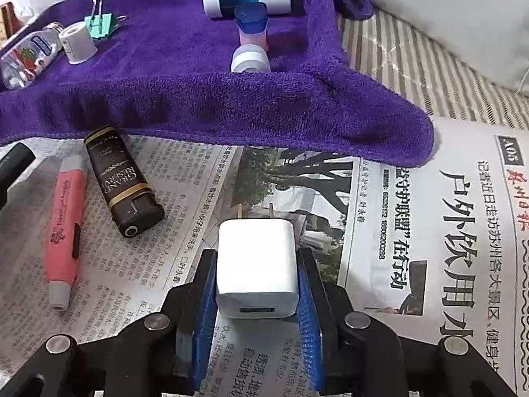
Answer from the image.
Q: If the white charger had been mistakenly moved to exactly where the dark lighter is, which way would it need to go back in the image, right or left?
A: right
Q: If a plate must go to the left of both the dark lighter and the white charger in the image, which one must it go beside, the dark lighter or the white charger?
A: the dark lighter
